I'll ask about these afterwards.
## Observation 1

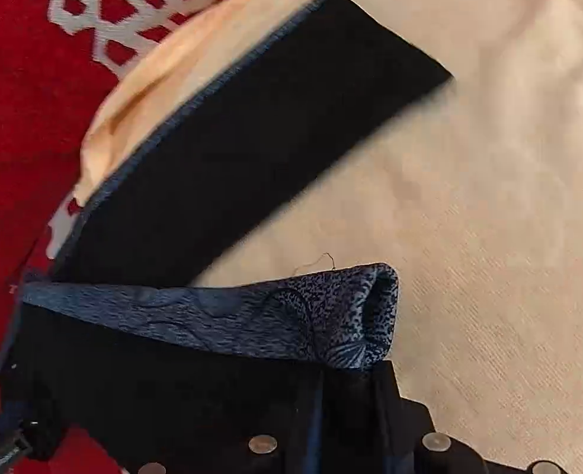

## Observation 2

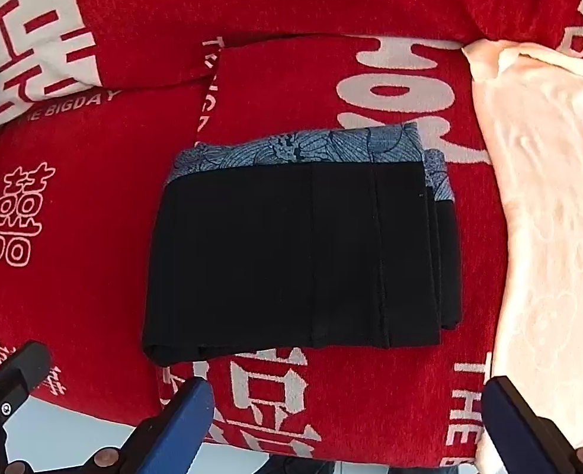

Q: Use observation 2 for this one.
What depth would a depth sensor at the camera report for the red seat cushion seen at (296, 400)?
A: 31.6cm or so.
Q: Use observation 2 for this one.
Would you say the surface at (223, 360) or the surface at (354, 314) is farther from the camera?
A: The surface at (223, 360) is the more distant one.
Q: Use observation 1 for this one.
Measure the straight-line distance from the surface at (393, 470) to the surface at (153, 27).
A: 34.3cm
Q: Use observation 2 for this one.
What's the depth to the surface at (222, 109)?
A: Approximately 43.7cm.
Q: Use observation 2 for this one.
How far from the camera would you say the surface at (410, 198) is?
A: Around 26.9cm.
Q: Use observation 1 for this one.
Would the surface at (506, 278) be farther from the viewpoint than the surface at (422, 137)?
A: no
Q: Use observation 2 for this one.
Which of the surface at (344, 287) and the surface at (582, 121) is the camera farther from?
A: I think the surface at (582, 121).
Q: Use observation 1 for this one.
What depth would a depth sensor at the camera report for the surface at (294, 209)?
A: Somewhere near 18.1cm.
